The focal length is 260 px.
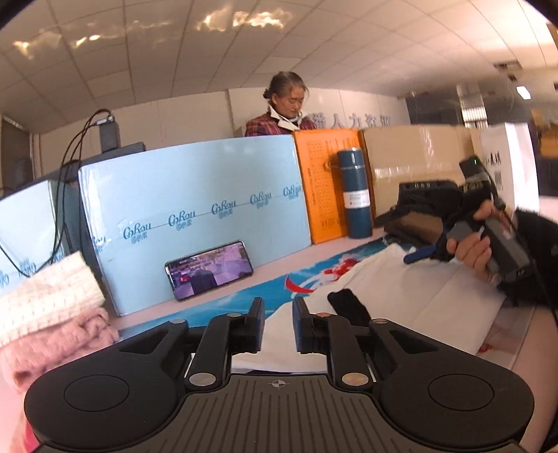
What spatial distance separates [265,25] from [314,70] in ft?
5.58

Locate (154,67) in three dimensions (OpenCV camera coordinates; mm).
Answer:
(-1544, -2123, 2395)

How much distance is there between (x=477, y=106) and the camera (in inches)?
147.74

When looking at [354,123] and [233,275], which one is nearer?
[233,275]

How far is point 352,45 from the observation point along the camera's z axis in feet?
8.87

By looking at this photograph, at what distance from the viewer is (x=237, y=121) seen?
3981mm

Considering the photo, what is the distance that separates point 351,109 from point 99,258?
5.52m

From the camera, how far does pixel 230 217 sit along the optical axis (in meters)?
0.51

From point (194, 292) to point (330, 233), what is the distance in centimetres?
37.3

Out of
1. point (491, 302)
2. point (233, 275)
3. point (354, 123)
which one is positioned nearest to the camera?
point (491, 302)

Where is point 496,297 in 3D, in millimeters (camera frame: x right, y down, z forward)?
(261, 69, 228)

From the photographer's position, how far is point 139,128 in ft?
11.02

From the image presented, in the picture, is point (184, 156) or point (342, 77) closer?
point (184, 156)

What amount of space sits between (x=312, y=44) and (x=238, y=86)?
1.58 m

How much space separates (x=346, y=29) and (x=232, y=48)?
1.40 m

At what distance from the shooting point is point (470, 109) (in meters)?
3.95

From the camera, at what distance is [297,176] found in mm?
601

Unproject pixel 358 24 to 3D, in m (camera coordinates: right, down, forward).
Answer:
(0.911, -2.512, 2.145)

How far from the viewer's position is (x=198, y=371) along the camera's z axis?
6.1 centimetres

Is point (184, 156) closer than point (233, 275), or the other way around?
point (184, 156)

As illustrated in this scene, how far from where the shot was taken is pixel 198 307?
39.9cm

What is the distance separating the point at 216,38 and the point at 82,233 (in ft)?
9.31

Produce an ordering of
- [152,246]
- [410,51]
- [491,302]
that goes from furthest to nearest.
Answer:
[410,51], [152,246], [491,302]
